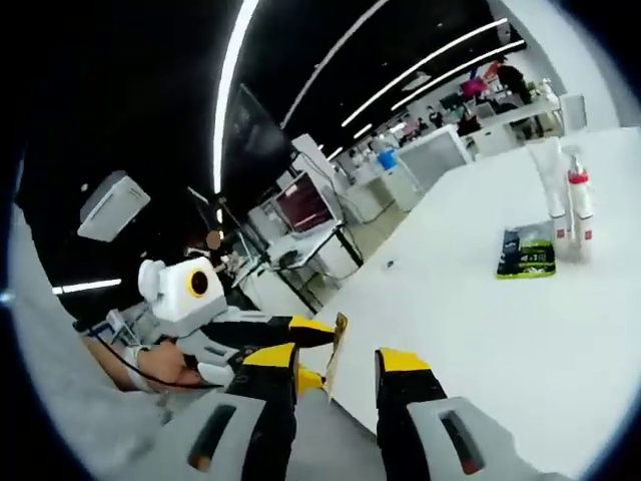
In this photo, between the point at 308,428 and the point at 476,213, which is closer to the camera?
the point at 308,428

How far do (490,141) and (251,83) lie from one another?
295.7cm

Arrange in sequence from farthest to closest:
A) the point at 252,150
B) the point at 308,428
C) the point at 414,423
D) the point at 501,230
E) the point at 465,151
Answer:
the point at 465,151 → the point at 252,150 → the point at 501,230 → the point at 308,428 → the point at 414,423

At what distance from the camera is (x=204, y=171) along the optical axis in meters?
2.94

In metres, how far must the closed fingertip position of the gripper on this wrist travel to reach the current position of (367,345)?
0.27

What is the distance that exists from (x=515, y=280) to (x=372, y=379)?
0.925ft

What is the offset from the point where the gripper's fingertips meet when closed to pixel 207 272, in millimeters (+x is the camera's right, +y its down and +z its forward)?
(-133, -35, 49)

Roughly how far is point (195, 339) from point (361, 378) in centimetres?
26.3

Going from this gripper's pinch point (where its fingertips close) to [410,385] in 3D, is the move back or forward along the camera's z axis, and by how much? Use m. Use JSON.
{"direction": "back", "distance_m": 0.065}

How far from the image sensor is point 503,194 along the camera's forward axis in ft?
1.49

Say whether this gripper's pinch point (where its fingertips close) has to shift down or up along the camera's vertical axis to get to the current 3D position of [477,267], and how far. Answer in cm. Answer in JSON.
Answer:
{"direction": "up", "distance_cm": 2.5}

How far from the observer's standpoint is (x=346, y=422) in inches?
9.54

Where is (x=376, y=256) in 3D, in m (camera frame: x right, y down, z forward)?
(0.136, 0.016, 0.678)

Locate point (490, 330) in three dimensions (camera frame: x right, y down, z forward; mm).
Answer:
(216, 109, 219)

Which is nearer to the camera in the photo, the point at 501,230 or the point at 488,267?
the point at 488,267

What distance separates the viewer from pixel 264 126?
0.59 m

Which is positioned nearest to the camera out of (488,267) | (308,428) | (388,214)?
(308,428)

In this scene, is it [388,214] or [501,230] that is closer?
[501,230]

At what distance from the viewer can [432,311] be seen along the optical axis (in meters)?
0.33

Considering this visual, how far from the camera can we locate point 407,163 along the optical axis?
1.18 m

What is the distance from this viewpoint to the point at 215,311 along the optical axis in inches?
7.28

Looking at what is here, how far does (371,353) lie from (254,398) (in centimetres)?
32.1

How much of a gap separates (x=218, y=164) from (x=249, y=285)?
7.141 feet

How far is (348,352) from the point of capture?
379 millimetres

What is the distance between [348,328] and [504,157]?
0.95 metres

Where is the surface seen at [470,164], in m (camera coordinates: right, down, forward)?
(0.696, -0.442, 0.856)

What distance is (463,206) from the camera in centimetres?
56.6
